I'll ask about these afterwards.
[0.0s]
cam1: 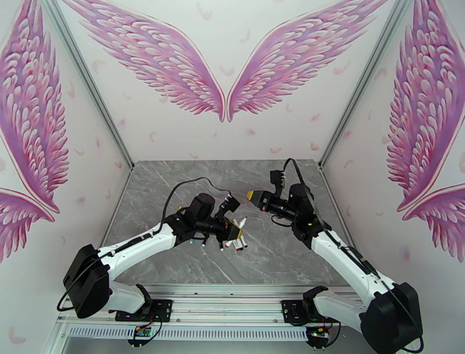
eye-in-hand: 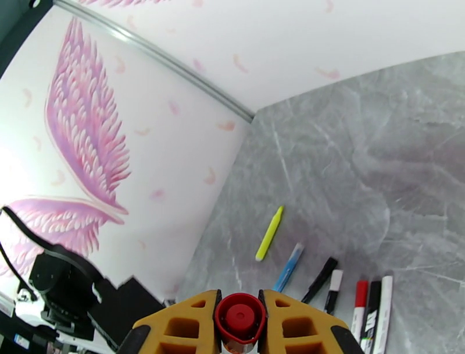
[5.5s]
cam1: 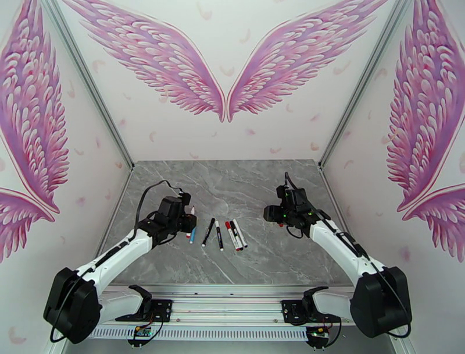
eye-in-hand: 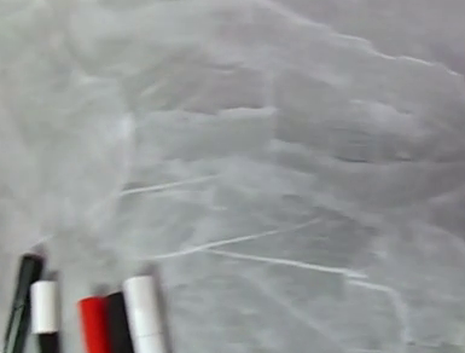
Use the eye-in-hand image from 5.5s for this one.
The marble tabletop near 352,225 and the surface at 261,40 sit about 11.8 cm from each other.
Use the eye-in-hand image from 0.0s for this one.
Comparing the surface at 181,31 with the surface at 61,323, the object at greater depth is the surface at 181,31.
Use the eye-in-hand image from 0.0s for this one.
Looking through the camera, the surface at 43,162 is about 55.8 cm away.
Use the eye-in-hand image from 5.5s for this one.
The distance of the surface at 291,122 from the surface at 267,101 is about 2.0 cm.
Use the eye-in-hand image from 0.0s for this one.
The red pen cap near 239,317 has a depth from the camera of 6.9 cm.
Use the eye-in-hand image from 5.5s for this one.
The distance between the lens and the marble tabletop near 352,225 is 22.5 cm.
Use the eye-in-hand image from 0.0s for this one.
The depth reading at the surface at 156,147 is 74.6 cm.
